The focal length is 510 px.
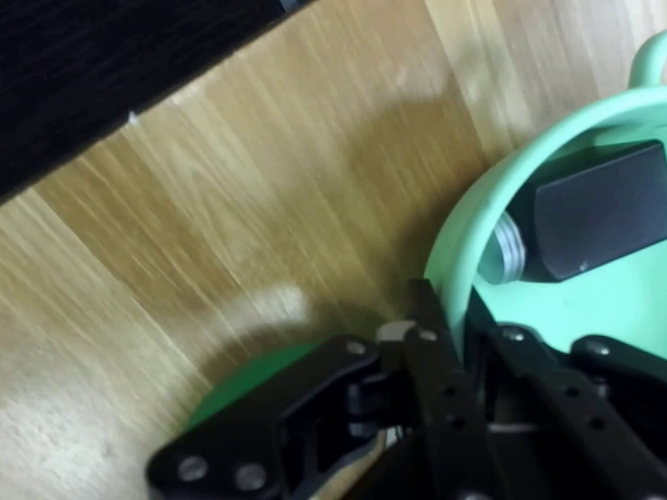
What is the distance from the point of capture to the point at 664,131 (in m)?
0.166

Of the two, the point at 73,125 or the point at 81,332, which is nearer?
the point at 81,332

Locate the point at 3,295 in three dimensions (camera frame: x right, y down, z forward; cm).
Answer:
(-9.1, 1.3, 14.4)

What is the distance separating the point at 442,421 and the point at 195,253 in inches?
4.04

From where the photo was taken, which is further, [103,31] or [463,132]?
[103,31]

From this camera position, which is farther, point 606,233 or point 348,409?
point 606,233

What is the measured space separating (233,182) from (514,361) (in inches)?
3.91

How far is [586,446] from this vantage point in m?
0.081

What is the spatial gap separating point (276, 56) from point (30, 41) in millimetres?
784

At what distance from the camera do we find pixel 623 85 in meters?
0.229

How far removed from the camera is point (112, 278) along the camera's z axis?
0.155 metres

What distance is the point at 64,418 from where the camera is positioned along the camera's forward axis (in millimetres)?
159

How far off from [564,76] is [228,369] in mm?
180

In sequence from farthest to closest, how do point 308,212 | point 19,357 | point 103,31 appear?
point 103,31 > point 308,212 > point 19,357

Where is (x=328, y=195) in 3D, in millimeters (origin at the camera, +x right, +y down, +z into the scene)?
(-2, -19, 178)

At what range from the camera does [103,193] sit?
148mm

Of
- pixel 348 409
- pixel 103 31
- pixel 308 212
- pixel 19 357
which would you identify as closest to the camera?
pixel 348 409

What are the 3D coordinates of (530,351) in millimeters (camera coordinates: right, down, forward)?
(47, 24, 119)

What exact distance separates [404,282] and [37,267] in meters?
0.125

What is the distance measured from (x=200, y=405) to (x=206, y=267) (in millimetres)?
49

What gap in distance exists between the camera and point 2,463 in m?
0.154

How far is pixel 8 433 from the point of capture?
6.01 inches

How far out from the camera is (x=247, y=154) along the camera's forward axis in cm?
16.3
